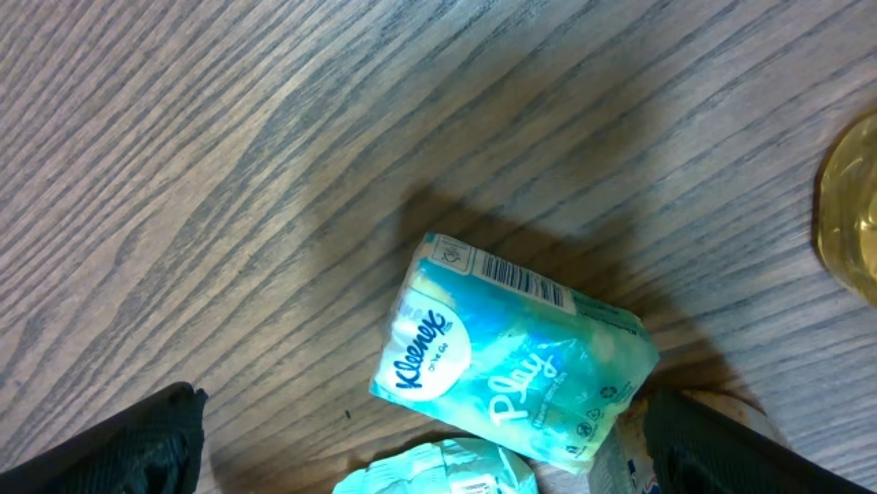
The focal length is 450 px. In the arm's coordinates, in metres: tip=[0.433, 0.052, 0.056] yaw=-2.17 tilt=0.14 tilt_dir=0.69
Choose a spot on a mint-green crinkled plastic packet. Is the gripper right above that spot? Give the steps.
Mint-green crinkled plastic packet: at (515, 358)
Going straight down, the gripper lands at: (450, 322)
Offset right in the image: about 0.019 m
Offset up in the image: about -0.010 m
Image right, in the arm's axes = (cos(yaw), sin(yaw)) = (cos(-2.17), sin(-2.17)) = (-0.564, -0.826)
Image up, in the arm's axes = (-sin(yaw), cos(yaw)) = (0.826, -0.564)
Move = offset right * image right + offset up * image up = 0.019 * (-0.564, -0.826) + (-0.010) * (0.826, -0.564) = (-0.019, -0.010) m
Goal = tip + move = (0.433, 0.052) + (-0.019, -0.010) = (0.414, 0.042) m
Distance to move = sqrt((-0.019)^2 + (-0.010)^2) = 0.021 m
Lined up (within 0.02 m)? 0.021 >= 0.02, so no
